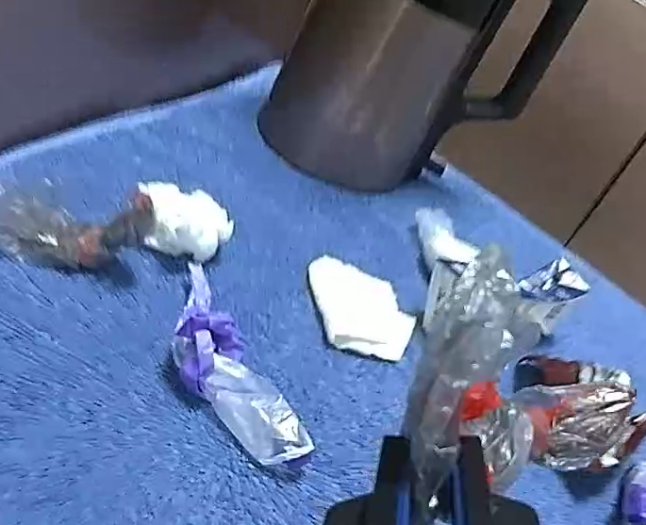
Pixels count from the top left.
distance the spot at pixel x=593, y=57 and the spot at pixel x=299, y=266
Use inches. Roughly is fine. I'd say 35 inches.
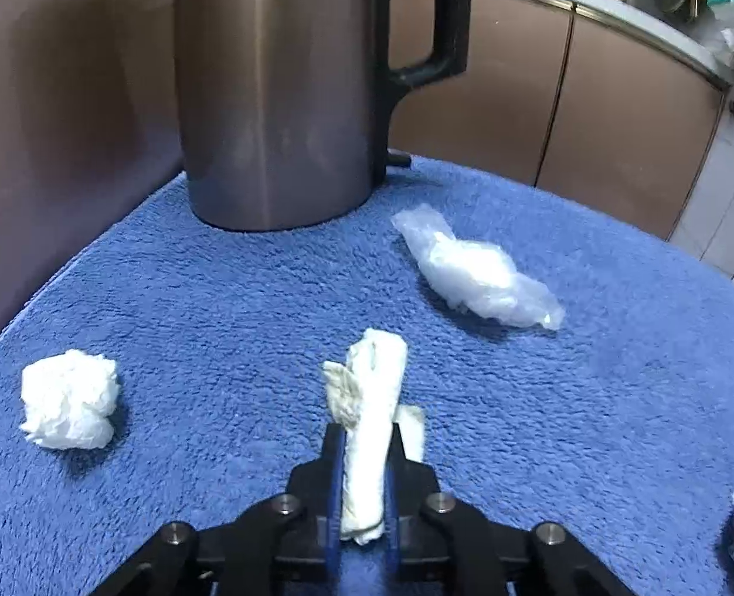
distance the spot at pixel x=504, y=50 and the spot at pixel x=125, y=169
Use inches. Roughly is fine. I'd say 32 inches.
